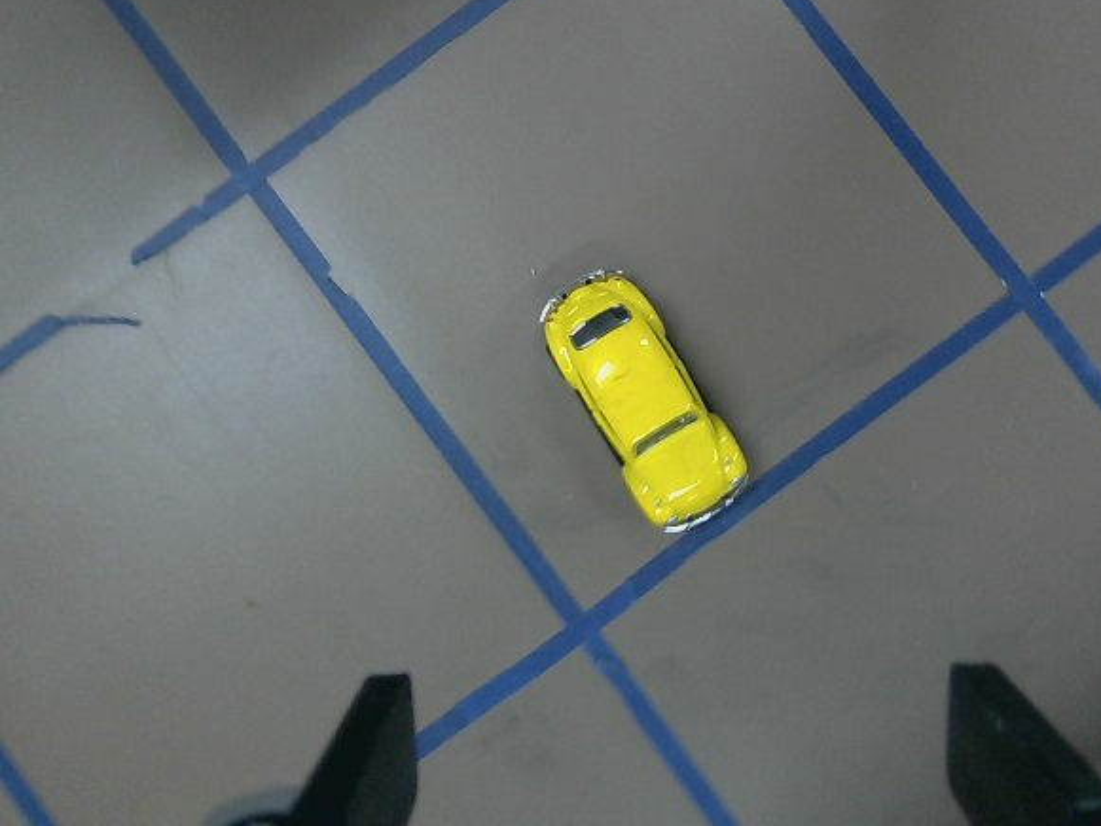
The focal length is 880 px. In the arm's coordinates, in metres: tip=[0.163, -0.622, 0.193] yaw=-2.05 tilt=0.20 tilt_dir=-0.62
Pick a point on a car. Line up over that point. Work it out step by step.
Car: pixel (675, 448)
Spot straight below the gripper: (629, 556)
Offset right in the image ≈ 0.017 m
Offset up in the image ≈ 0.043 m
Image right, in the arm's axes = (cos(yaw), sin(yaw)) = (cos(-2.05), sin(-2.05)) = (-0.461, -0.887)
Image up, in the arm's axes = (-sin(yaw), cos(yaw)) = (0.887, -0.461)
Move = offset right × image right + offset up × image up = 0.017 × (-0.461, -0.887) + 0.043 × (0.887, -0.461) = (0.030, -0.035) m
Goal = tip + move = (0.163, -0.622) + (0.030, -0.035) = (0.193, -0.657) m
Length of the move = √(0.030² + (-0.035)²) = 0.046 m
Already lined up (within 0.02 m)? 0.046 ≥ 0.02, so no
